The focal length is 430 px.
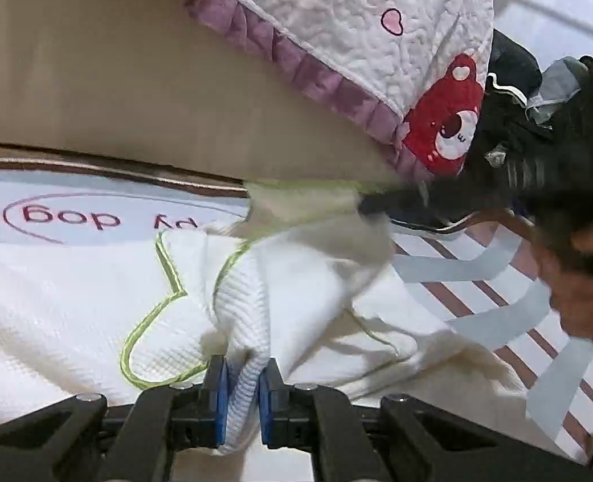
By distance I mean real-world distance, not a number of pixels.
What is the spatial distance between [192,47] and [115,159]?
152 mm

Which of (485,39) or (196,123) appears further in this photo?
(485,39)

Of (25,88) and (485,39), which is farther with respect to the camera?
(485,39)

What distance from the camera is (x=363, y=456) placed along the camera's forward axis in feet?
0.241

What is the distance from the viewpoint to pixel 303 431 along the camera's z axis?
100 mm

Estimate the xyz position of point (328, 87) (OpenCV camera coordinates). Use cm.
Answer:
(4.4, -19.2, 50.8)

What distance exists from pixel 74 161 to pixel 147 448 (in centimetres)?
40.1

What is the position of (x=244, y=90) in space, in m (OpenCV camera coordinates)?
(-0.056, -0.174, 0.469)

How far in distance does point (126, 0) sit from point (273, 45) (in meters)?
0.175

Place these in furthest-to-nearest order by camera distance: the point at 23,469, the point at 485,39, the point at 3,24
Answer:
the point at 485,39, the point at 3,24, the point at 23,469

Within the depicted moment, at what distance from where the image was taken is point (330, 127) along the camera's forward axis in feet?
1.818

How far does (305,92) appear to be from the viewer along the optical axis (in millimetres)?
501

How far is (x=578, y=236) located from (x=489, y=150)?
28.88 inches

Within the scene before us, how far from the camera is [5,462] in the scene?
2.17 inches

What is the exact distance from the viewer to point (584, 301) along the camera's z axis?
20.6cm

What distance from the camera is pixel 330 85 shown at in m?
0.508

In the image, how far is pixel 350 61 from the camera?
1.644 ft

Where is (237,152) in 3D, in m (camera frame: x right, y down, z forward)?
(-0.069, -0.108, 0.507)

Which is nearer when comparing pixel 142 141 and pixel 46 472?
pixel 46 472

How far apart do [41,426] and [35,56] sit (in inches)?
16.06

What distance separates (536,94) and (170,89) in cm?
85.9

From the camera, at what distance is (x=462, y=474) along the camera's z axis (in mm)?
64

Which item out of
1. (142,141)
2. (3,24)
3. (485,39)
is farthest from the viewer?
(485,39)
